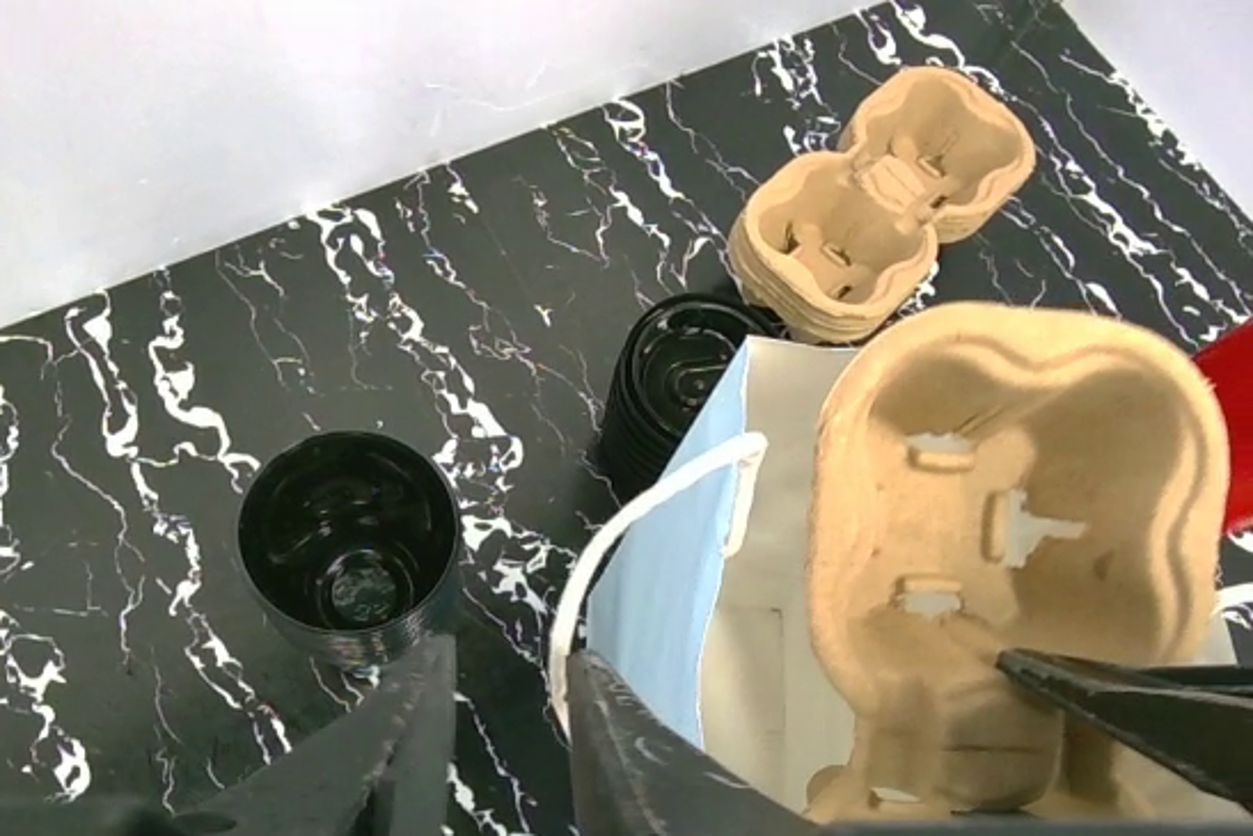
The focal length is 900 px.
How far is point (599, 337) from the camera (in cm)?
56.1
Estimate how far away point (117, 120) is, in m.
0.443
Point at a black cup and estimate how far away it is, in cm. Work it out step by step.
Pixel: (681, 349)
Endpoints: (600, 455), (733, 301)
Size in pixels = √((733 − 600)² + (455 − 301)²) = 203 px
Real size ≈ 11.4 cm
Depth = focal length × real size ÷ size in pixels = 900 × 11.4 ÷ 203 = 50.5 cm
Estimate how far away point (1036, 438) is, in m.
0.249
